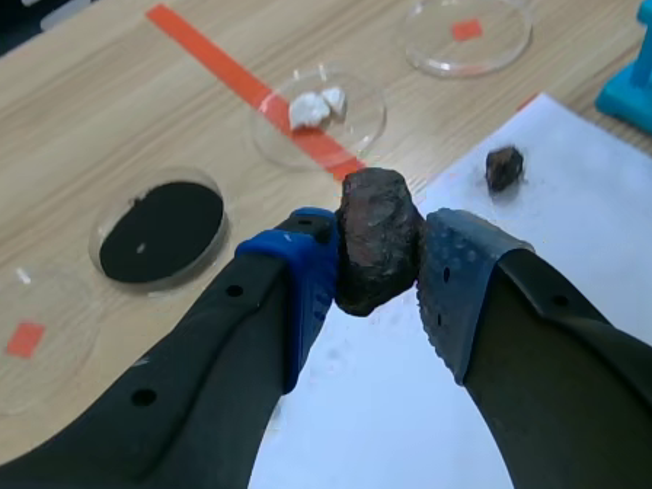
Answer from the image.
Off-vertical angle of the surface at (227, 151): 90 degrees
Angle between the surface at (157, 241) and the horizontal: 3 degrees
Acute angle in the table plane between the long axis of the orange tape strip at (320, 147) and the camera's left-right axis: 52 degrees
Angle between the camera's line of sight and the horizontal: 56 degrees
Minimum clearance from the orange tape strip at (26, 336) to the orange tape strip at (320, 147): 18.9 centimetres
